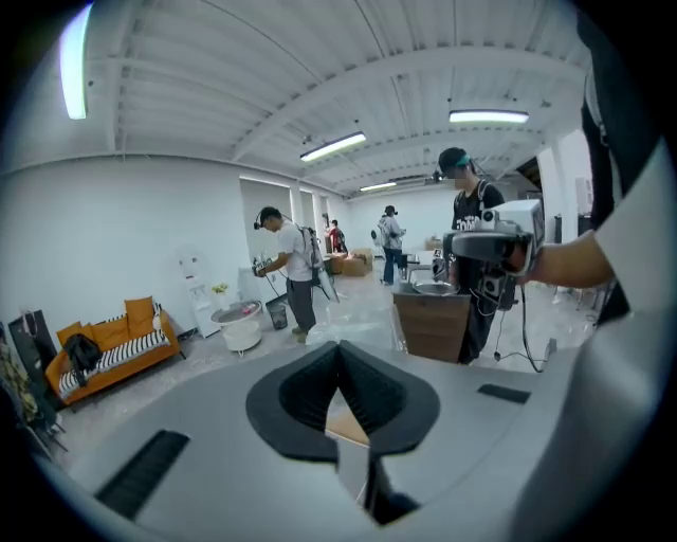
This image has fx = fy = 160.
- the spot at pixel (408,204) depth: 519 cm.
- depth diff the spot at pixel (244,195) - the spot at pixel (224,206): 42 cm.
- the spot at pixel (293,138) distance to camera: 241 cm.
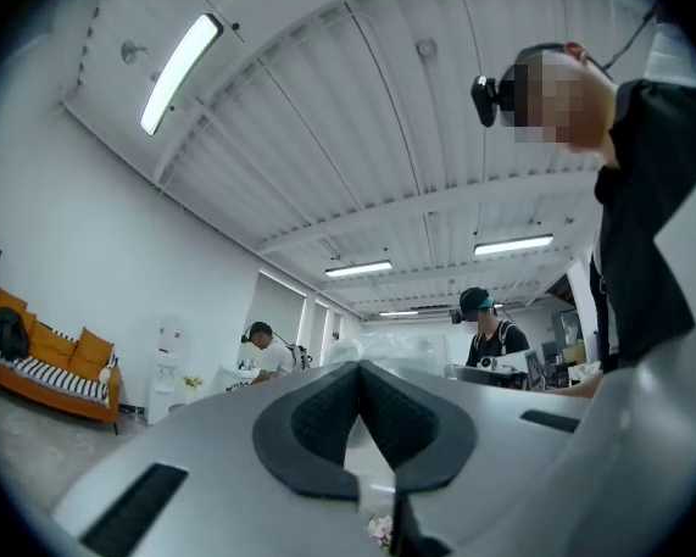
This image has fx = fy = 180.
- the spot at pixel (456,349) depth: 439 cm.
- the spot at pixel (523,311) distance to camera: 392 cm.
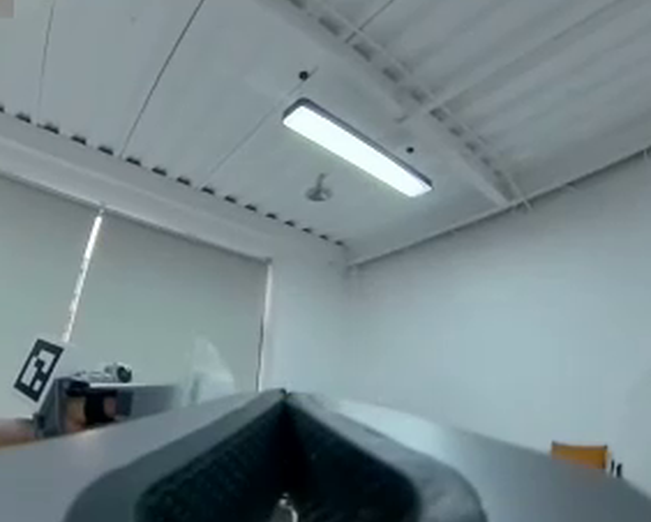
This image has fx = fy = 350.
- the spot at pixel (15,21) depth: 132 cm.
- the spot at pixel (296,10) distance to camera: 150 cm.
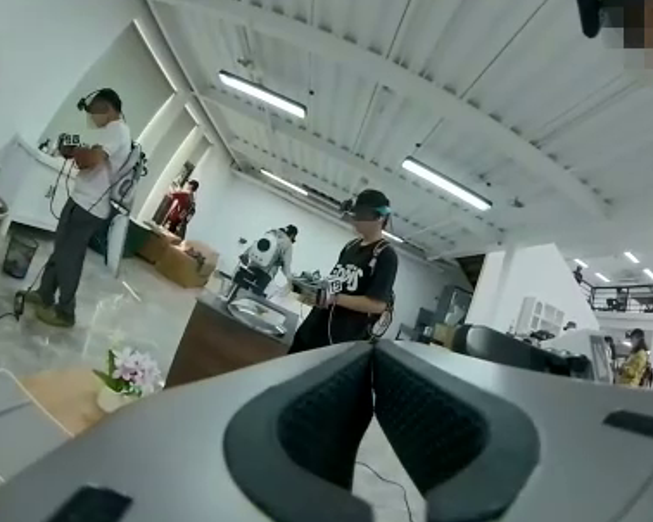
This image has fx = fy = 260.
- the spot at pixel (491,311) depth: 367 cm.
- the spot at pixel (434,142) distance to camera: 268 cm.
